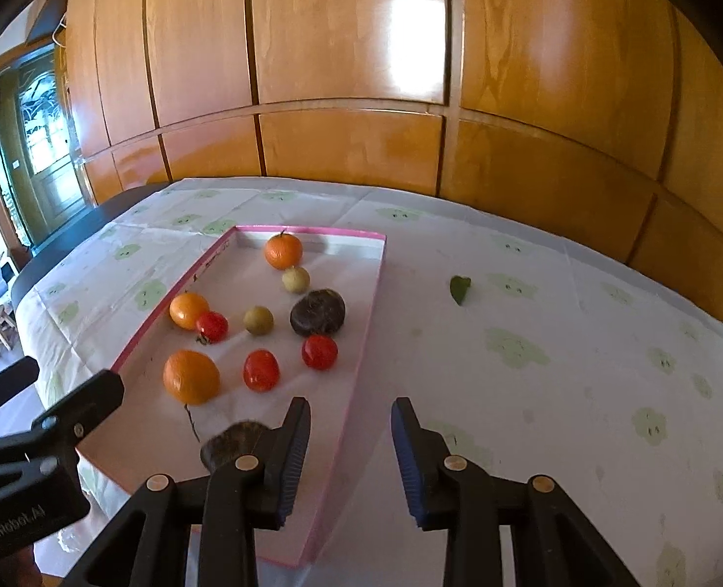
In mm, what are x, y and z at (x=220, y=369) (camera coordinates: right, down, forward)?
(-112, 58, 216)

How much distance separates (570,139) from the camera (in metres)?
0.346

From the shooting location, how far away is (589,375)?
0.219 meters

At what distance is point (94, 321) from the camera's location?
261 mm

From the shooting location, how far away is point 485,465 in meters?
0.165

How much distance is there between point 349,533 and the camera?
131 mm

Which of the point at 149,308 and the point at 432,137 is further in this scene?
the point at 432,137

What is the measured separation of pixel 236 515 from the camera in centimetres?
5.1

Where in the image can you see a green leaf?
[460,290]

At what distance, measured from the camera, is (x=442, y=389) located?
0.700 ft

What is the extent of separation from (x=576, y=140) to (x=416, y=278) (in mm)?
367

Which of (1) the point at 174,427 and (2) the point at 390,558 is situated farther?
(1) the point at 174,427

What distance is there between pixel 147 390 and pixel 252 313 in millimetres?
114

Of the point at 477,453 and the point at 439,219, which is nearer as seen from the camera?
the point at 477,453

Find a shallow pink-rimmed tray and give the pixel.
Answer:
[372,317]

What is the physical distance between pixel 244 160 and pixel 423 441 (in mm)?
698

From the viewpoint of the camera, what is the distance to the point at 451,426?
18.9 cm

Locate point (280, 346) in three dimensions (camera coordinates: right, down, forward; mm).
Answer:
(-65, 43, 235)

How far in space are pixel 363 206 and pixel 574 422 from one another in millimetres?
394
